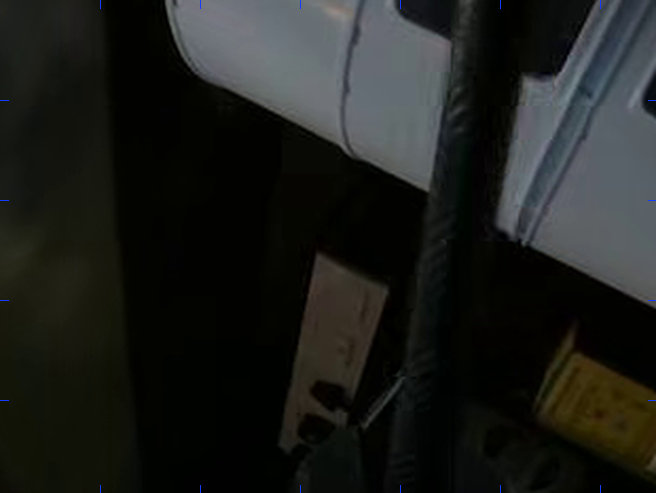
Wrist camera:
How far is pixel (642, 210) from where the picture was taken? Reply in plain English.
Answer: Roughly 34.2 cm.
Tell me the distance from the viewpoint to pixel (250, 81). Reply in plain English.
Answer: Somewhere near 42.4 cm.
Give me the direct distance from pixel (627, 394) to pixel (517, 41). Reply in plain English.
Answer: Roughly 62.1 cm.
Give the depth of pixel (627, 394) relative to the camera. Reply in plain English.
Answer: Its depth is about 64.1 cm.
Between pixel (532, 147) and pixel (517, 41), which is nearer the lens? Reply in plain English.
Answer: Pixel (517, 41) is closest.
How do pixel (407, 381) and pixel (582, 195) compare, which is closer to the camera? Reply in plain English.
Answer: Pixel (407, 381) is closest.
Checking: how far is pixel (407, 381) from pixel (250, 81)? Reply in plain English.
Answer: Around 35.6 cm, point to point.
